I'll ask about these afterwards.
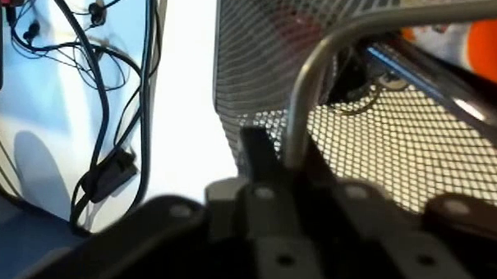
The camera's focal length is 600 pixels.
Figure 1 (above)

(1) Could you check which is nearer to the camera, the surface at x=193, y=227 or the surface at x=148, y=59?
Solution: Depth-wise, of the surface at x=193, y=227 and the surface at x=148, y=59, the nearer is the surface at x=193, y=227.
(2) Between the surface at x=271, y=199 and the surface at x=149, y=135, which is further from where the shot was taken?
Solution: Ranking the surface at x=149, y=135 and the surface at x=271, y=199 by depth, the farther comes out as the surface at x=149, y=135.
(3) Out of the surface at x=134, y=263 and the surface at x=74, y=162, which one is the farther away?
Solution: From the camera's viewpoint, the farther of the surface at x=134, y=263 and the surface at x=74, y=162 is the surface at x=74, y=162.
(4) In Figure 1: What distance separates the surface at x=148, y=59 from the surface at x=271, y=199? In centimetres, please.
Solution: The surface at x=148, y=59 and the surface at x=271, y=199 sit about 38.7 cm from each other.
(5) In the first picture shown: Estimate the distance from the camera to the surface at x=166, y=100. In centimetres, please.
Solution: The surface at x=166, y=100 is at a depth of 52.3 cm.
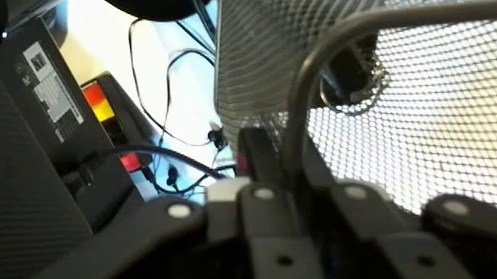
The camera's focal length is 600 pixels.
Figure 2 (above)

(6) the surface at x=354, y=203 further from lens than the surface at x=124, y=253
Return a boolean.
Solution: True
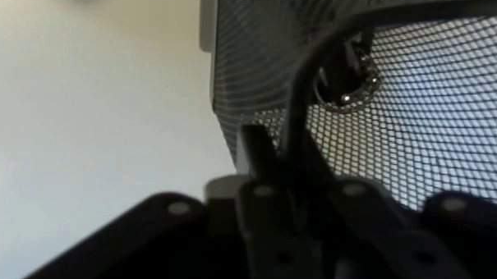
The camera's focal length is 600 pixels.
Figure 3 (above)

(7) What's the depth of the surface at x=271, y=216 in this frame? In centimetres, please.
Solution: The photo places the surface at x=271, y=216 at a depth of 12.1 cm.
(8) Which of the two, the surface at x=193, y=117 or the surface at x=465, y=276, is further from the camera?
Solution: Of the surface at x=193, y=117 and the surface at x=465, y=276, the one farther from the camera is the surface at x=193, y=117.
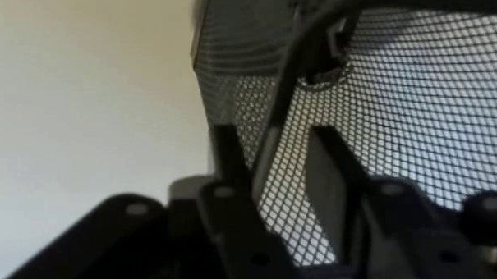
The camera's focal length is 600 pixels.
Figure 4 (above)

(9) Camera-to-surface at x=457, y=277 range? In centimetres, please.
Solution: The surface at x=457, y=277 lies at roughly 10.0 cm from the camera.
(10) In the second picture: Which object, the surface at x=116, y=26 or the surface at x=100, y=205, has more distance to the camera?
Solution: Of the pair the surface at x=116, y=26 and the surface at x=100, y=205, the one farther out is the surface at x=116, y=26.
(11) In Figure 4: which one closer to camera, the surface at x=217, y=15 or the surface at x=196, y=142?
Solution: Of the two, the surface at x=217, y=15 and the surface at x=196, y=142, the one nearest the camera is the surface at x=217, y=15.
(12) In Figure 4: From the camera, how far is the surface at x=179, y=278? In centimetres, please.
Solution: Along the camera's viewing axis, the surface at x=179, y=278 is 12.3 cm out.
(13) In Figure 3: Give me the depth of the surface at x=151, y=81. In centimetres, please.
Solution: The surface at x=151, y=81 has a depth from the camera of 28.1 cm.
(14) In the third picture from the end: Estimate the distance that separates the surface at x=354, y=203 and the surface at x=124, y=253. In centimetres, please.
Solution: Going straight from the surface at x=354, y=203 to the surface at x=124, y=253 covers 5.0 cm.
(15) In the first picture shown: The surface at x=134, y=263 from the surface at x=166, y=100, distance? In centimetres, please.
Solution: distance from the surface at x=134, y=263 to the surface at x=166, y=100 is roughly 42.6 cm
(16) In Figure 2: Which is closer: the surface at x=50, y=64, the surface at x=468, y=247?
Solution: Of the two, the surface at x=50, y=64 and the surface at x=468, y=247, the one nearest the camera is the surface at x=468, y=247.
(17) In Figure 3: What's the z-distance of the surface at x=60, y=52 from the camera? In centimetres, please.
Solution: The surface at x=60, y=52 lies at roughly 26.0 cm from the camera.
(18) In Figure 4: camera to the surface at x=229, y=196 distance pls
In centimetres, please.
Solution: Measured from the camera, the surface at x=229, y=196 is 12.8 cm away.
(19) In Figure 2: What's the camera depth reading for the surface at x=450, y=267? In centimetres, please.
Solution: The surface at x=450, y=267 has a depth from the camera of 10.2 cm.
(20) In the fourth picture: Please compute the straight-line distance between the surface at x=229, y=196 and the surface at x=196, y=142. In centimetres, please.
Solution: The Euclidean distance from the surface at x=229, y=196 to the surface at x=196, y=142 measures 15.9 cm.
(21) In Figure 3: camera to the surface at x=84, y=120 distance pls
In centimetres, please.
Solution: The camera is separated from the surface at x=84, y=120 by 28.1 cm.
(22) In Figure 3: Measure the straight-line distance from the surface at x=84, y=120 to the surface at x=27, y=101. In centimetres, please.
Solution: The distance from the surface at x=84, y=120 to the surface at x=27, y=101 is 2.8 cm.
